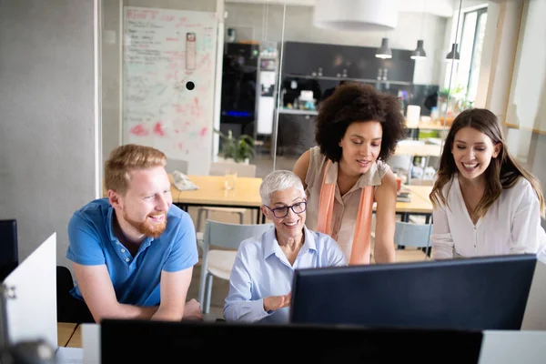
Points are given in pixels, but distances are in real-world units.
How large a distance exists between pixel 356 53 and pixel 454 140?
1.76 meters

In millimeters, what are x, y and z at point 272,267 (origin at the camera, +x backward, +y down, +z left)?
(-1786, 303, 2)

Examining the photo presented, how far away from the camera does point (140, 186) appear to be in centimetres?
167

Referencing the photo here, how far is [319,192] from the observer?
2.20 metres

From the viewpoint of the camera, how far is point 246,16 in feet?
11.7

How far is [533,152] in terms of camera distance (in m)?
3.73

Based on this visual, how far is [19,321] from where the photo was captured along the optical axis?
100 cm

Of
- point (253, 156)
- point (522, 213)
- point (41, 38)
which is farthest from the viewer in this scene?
point (253, 156)

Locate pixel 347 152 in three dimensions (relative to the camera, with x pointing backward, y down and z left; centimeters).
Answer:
(-207, -12, -31)

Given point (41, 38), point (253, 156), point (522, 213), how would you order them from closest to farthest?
point (522, 213), point (41, 38), point (253, 156)

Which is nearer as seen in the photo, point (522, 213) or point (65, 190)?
point (522, 213)

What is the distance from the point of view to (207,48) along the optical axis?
361 centimetres

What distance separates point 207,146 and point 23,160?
1266 mm

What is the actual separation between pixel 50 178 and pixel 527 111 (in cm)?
341

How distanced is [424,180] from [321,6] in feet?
6.32

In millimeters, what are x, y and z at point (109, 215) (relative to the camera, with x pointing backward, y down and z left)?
(-1760, 117, 574)

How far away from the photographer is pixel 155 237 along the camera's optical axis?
174 centimetres

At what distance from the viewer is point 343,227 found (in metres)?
2.17

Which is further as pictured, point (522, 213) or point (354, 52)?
point (354, 52)

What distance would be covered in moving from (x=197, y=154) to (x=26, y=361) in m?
3.16

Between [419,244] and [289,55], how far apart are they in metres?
1.63

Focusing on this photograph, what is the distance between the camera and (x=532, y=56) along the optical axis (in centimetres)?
358

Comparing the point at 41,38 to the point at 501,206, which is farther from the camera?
the point at 41,38
